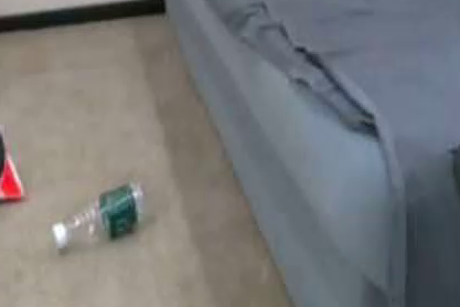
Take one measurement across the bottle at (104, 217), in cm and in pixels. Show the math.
True span ≈ 16.5 cm
Edges: (53, 239), (142, 202)
Apparent span = √((142 - 53)² + (239 - 202)²) = 96 px
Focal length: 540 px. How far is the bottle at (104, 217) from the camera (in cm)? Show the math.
Depth = focal length × true span / apparent span = 540 × 16.5 / 96 = 92.8 cm
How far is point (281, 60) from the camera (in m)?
0.729
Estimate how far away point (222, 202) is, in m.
1.056
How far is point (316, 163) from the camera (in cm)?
62.1
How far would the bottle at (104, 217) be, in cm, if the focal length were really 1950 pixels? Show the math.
Depth = focal length × true span / apparent span = 1950 × 16.5 / 96 = 335.2 cm
